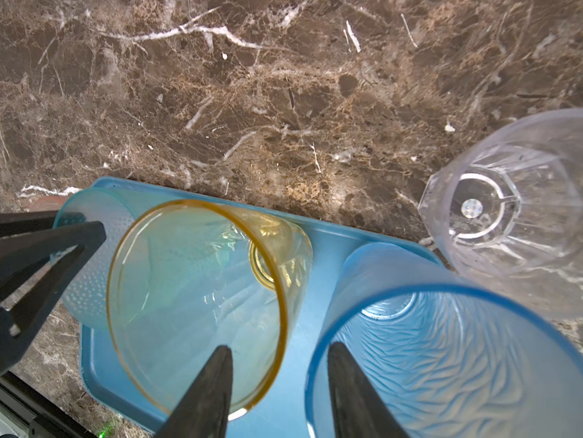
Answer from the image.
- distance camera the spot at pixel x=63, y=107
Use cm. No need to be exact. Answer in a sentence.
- The camera's distance to the spot at pixel x=63, y=107 comes out to 29 cm.
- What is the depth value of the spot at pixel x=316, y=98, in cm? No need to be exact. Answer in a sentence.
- The z-distance from the camera to the spot at pixel x=316, y=98 is 22 cm.
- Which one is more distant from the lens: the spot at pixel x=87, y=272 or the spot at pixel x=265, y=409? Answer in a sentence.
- Out of the spot at pixel x=87, y=272 and the spot at pixel x=265, y=409, the one further from the camera is the spot at pixel x=265, y=409.
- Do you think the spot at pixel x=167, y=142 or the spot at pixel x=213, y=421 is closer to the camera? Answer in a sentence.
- Between the spot at pixel x=167, y=142 and the spot at pixel x=213, y=421, the one that comes first in depth is the spot at pixel x=213, y=421.
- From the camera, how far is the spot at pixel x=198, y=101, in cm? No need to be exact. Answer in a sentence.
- Looking through the camera, the spot at pixel x=198, y=101 is about 25 cm away.
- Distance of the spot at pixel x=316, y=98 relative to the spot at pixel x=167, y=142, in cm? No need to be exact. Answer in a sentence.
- As the crow flies, the spot at pixel x=167, y=142 to the spot at pixel x=316, y=98 is 16 cm.
